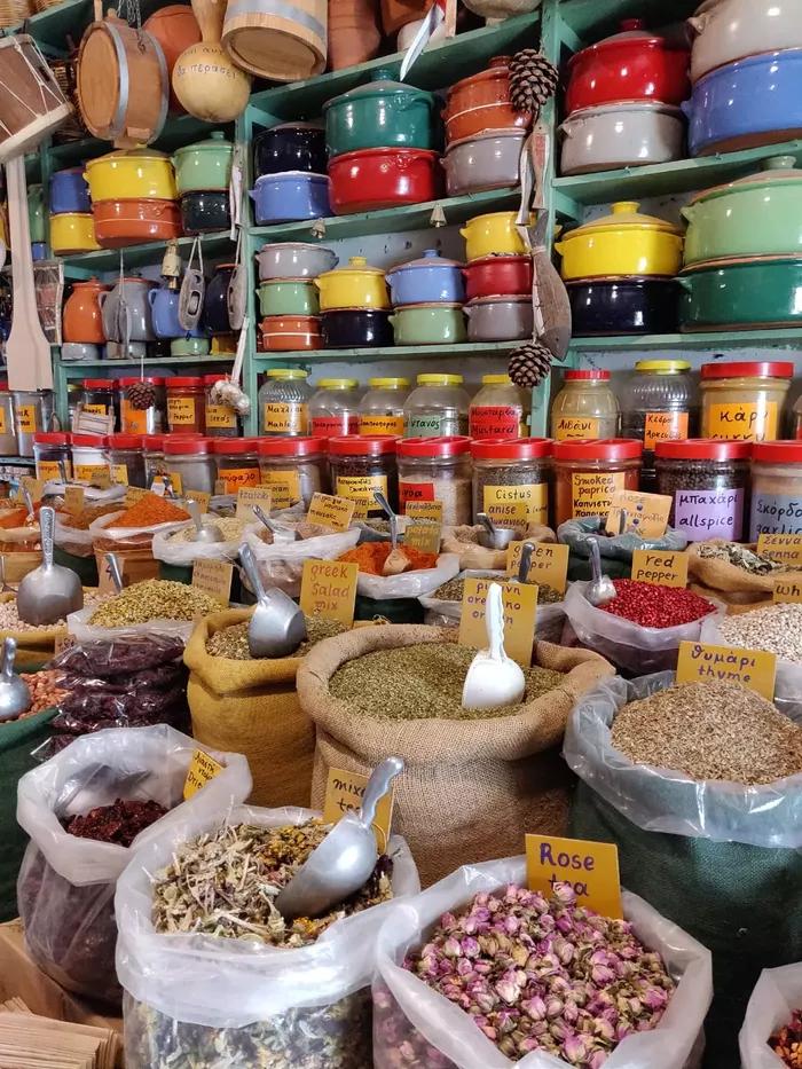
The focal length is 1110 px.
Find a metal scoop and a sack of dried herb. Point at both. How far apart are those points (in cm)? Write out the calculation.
Metal scoop: at (339, 855), depth ≈ 118.8 cm
Sack of dried herb: at (449, 752), depth ≈ 134.6 cm
Offset in the image plane ≈ 14.8 cm
Depth offset = 134.6 - 118.8 = 15.8 cm
Distance = √(offset in the image plane² + depth offset²) = √(14.8² + 15.8²) = 21.6 cm
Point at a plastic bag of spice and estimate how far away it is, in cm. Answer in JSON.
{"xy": [245, 974], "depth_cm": 111.2}
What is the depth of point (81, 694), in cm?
175.6
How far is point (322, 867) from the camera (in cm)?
118.2
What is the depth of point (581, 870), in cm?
122.6
